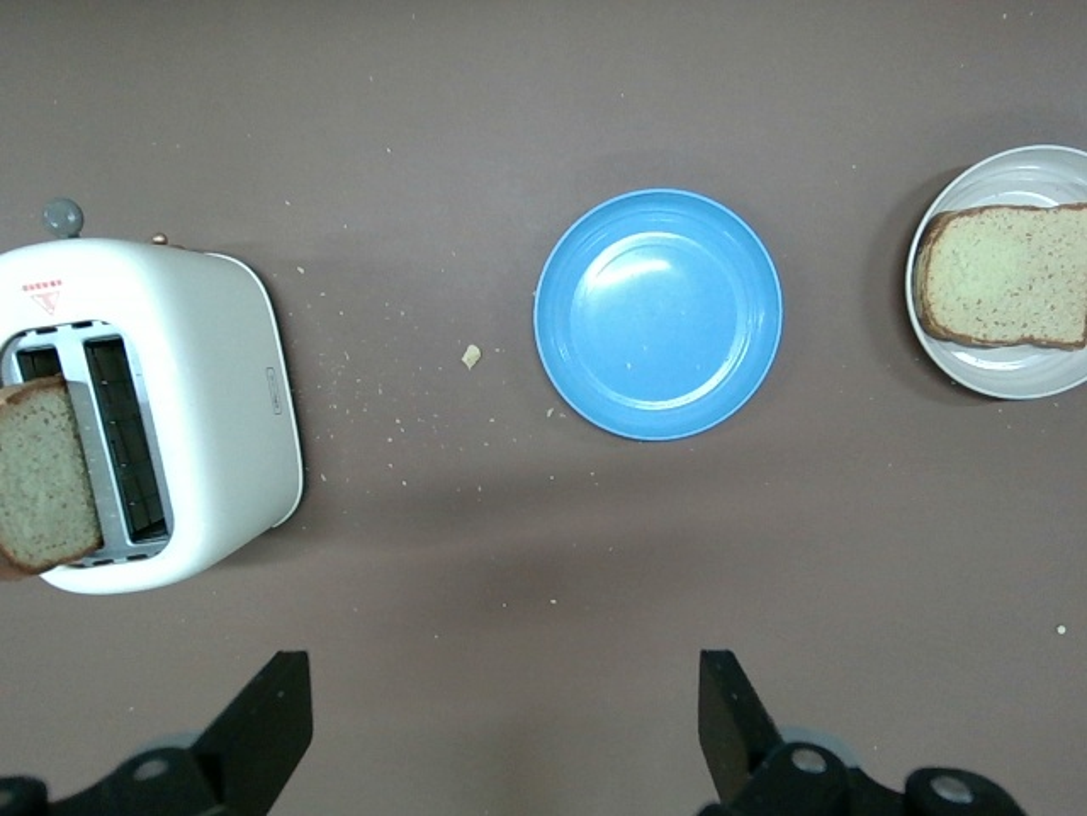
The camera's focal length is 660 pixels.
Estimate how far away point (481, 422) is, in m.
0.561
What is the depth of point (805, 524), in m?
0.573
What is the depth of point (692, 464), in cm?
56.6
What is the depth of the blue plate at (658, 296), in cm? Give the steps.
Real size ≈ 20.0 cm
Opposite edges: (658, 189), (658, 439)
Size in the image = 439 − 189 = 250 px
Depth = focal length × real size / size in the image = 660 × 20.0 / 250 = 52.8 cm
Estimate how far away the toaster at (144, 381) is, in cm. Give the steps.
Real size ≈ 21.0 cm
Opposite edges: (116, 240), (183, 577)
Size in the image = √((183 − 116)² + (577 − 240)²) = 344 px
Depth = focal length × real size / size in the image = 660 × 21.0 / 344 = 40.3 cm
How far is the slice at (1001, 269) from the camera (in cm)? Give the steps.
Real size ≈ 11.0 cm
Opposite edges: (1001, 206), (1001, 345)
Size in the image = 345 − 206 = 139 px
Depth = focal length × real size / size in the image = 660 × 11.0 / 139 = 52.2 cm
